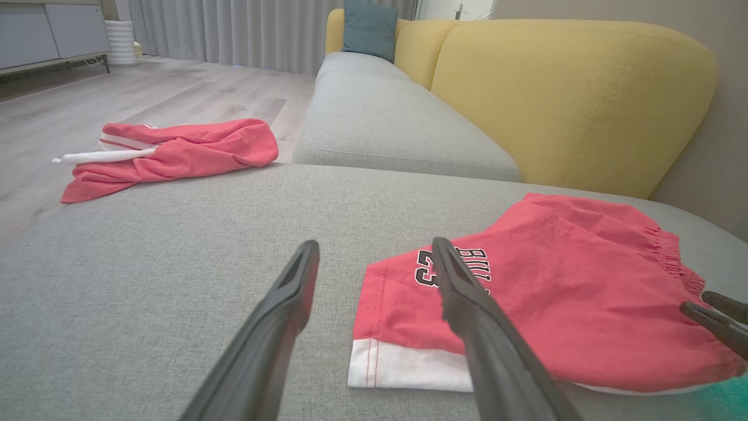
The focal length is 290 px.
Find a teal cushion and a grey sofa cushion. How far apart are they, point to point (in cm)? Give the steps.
Teal cushion: pixel (370, 18), depth ≈ 236.6 cm
Grey sofa cushion: pixel (138, 275), depth ≈ 22.4 cm
Offset in the image plane ≈ 177.4 cm
Depth offset = 236.6 − 22.4 = 214.2 cm
Distance = √(offset in the image plane² + depth offset²) = √(177.4² + 214.2²) = 278.1 cm
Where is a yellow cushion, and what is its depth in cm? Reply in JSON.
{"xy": [585, 92], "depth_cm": 58.8}
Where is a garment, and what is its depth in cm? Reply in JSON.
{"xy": [198, 149], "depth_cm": 36.1}
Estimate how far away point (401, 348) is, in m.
0.194
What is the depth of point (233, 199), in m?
0.326
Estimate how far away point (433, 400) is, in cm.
18.0
